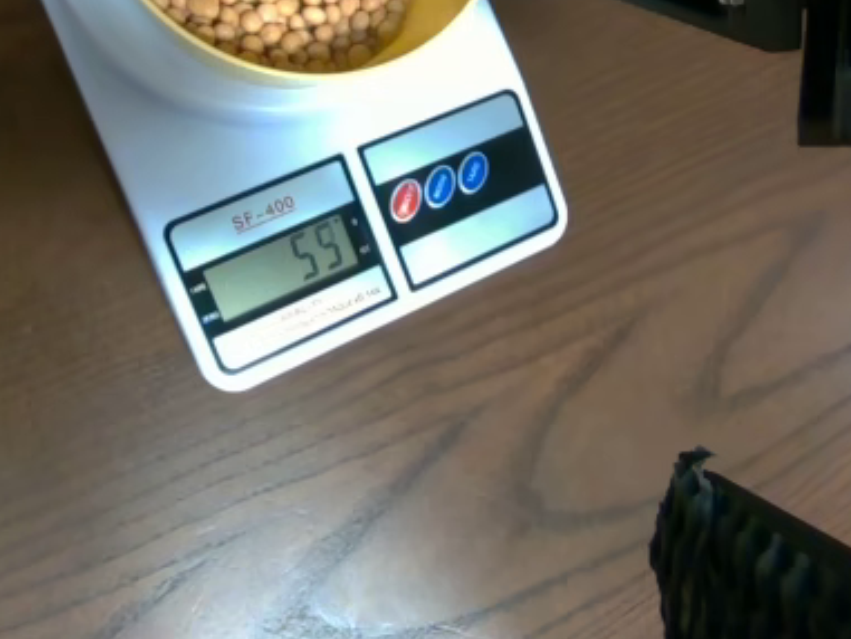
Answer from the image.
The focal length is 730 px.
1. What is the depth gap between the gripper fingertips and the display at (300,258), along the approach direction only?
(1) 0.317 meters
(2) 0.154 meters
2
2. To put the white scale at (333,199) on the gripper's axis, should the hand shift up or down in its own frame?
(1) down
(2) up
1
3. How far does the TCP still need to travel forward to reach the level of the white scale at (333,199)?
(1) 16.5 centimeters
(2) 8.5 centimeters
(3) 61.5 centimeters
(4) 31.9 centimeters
1
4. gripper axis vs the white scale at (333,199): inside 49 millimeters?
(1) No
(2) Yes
2
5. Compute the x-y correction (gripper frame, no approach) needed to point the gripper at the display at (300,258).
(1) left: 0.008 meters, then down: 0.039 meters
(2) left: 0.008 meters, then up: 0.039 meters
1
